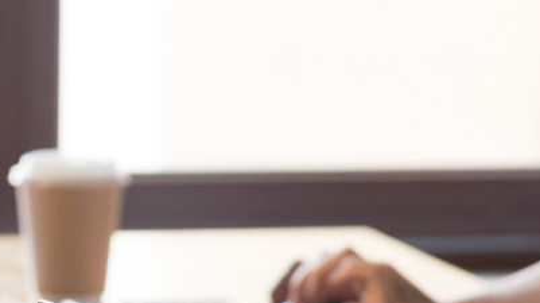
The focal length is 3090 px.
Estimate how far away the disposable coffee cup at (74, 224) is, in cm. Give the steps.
Endpoints: (55, 150), (55, 301)
Real size ~ 17.1 cm
Apparent size = 301 - 150 = 151 px
Distance = focal length * real size / apparent size = 3090 * 17.1 / 151 = 349.9 cm
